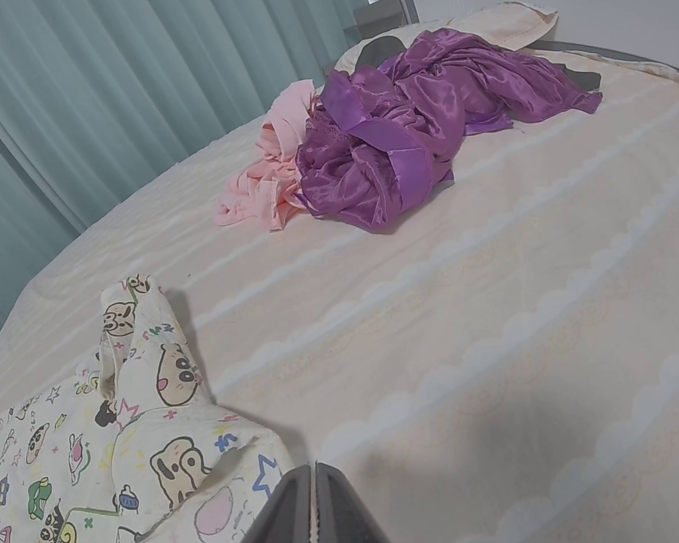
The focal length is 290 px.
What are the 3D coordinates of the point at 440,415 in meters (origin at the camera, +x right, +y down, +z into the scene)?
(0.052, 0.070, 0.133)

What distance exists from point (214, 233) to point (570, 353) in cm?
38.3

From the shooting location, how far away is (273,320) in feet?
0.705

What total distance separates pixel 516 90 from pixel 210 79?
127.2 centimetres

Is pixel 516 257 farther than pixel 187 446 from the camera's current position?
Yes

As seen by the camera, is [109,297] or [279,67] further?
[279,67]

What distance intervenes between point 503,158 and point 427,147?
102 mm

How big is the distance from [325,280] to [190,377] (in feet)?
0.406

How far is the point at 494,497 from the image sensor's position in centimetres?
9.7

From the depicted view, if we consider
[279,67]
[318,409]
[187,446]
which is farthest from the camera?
[279,67]

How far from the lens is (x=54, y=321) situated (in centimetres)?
39.5

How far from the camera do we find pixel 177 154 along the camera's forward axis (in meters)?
1.209

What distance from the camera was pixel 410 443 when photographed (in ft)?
0.416

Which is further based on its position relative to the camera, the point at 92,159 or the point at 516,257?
the point at 92,159

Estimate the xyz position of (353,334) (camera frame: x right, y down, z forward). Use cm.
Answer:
(1.0, 4.0, 18.4)

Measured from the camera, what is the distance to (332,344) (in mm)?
183

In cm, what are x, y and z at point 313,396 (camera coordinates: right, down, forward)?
(-1.4, 7.2, 16.0)

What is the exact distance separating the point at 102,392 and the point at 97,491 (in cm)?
8.1

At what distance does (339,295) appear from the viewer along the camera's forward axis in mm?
213

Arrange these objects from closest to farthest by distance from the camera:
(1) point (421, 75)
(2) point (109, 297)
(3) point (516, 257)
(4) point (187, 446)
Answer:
(4) point (187, 446) < (3) point (516, 257) < (2) point (109, 297) < (1) point (421, 75)

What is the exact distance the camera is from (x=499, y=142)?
314 millimetres

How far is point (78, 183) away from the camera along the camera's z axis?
103.3cm

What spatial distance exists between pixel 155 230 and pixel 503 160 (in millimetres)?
540
